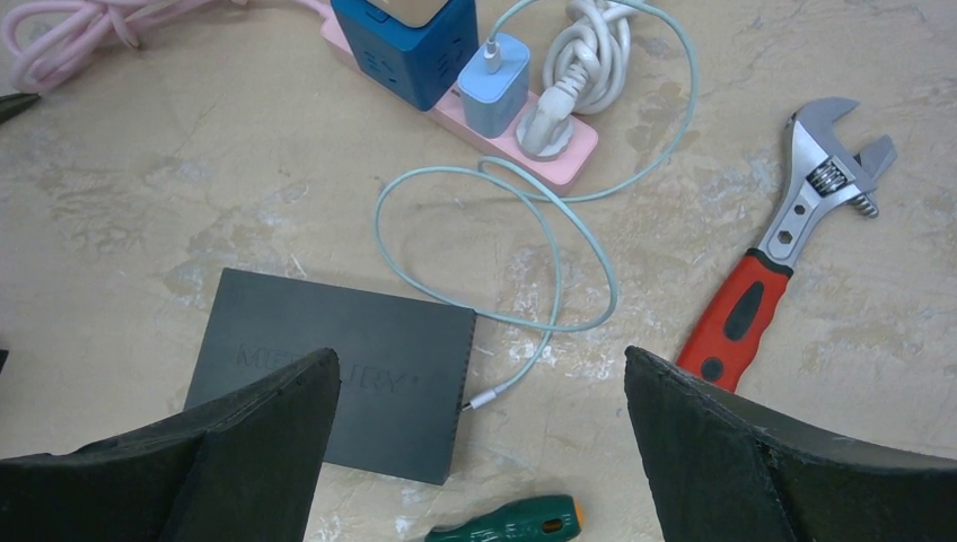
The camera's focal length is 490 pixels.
Looking through the wrist camera, on which side of the gripper would you not find the pink adapter: left or right?
left
Swiping the pink adapter toward the gripper: right or left, from the camera's view?
left
